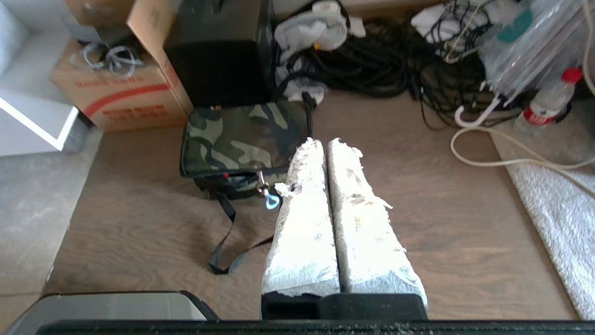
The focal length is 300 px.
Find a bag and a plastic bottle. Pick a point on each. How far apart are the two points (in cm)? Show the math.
Bag: at (242, 140), depth ≈ 70.5 cm
Plastic bottle: at (552, 98), depth ≈ 71.0 cm
Gap across the image ≈ 74.6 cm
Depth gap = 71.0 − 70.5 = 0.5 cm
Total distance = √(gap across the image² + depth gap²) = √(74.6² + 0.5²) = 74.6 cm
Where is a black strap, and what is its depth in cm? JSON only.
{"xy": [226, 205], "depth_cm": 70.3}
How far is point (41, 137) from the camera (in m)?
0.778
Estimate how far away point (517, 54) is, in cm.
67.4
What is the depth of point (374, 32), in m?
1.115
